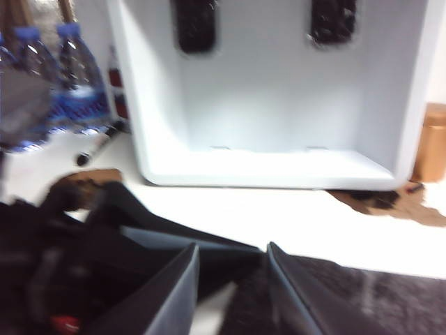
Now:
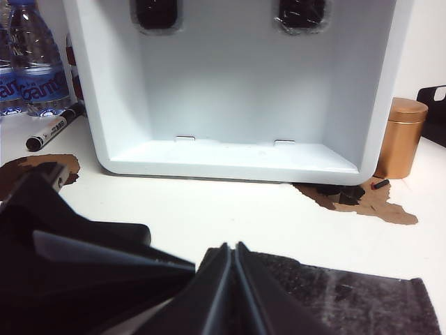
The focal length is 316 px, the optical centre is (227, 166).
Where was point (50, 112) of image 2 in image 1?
[95, 131]
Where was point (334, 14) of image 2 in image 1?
[362, 27]
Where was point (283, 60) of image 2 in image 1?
[313, 72]
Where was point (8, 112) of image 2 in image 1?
[55, 131]
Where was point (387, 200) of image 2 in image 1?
[423, 204]
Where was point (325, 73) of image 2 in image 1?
[355, 82]
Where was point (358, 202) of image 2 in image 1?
[393, 206]
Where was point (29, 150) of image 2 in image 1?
[79, 166]
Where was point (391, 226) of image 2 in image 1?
[426, 228]
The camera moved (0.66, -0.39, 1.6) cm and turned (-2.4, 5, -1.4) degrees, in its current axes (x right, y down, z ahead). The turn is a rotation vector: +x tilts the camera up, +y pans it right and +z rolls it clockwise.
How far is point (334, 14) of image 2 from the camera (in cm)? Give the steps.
Same point in image 1: (362, 27)
Lens distortion: small
Without the rotation = (362, 27) rotated by (2.4, -5, 1.4) degrees = (336, 19)
Shift in y = 19 - 14 = 5 px, too small to triangulate
Estimated depth ≈ 23.1 cm
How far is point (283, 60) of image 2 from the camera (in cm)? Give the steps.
Same point in image 1: (313, 72)
Lens distortion: small
Without the rotation = (313, 72) rotated by (2.4, -5, 1.4) degrees = (287, 61)
Shift in x = 287 - 283 = 4 px, too small to triangulate
Estimated depth ≈ 26.3 cm
